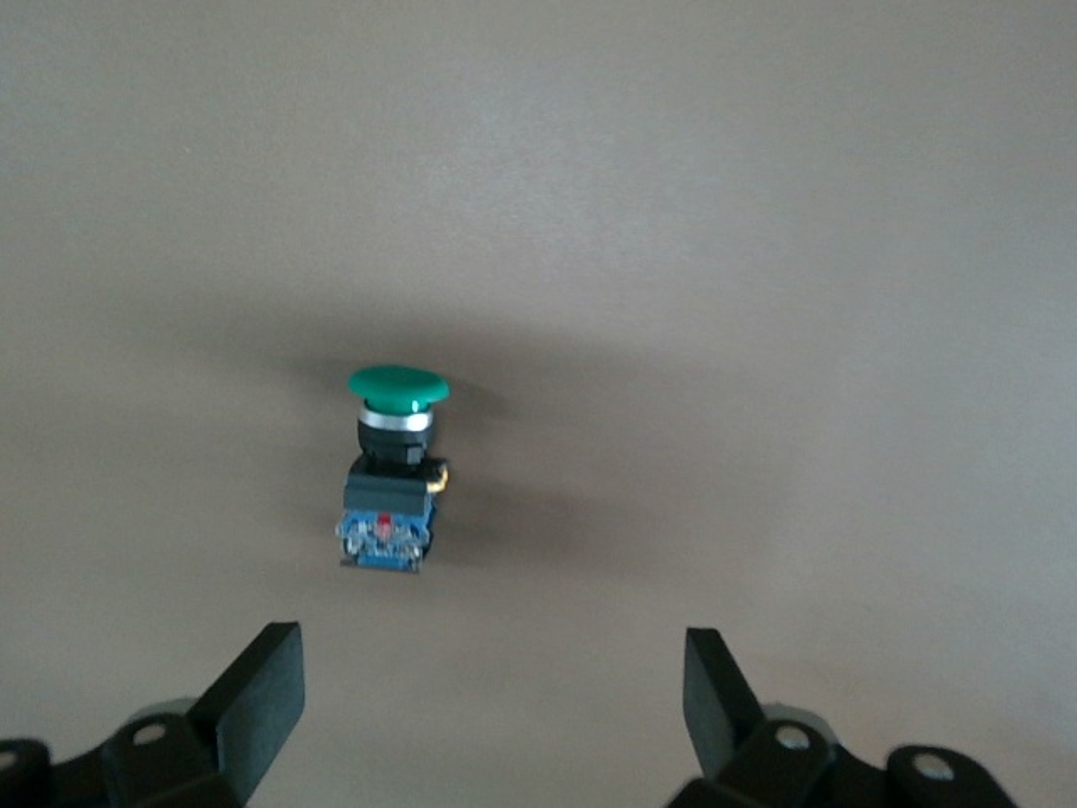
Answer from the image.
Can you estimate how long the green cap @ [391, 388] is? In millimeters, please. My estimate is 37 mm.
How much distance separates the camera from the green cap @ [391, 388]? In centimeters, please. Estimated at 24.9 cm.
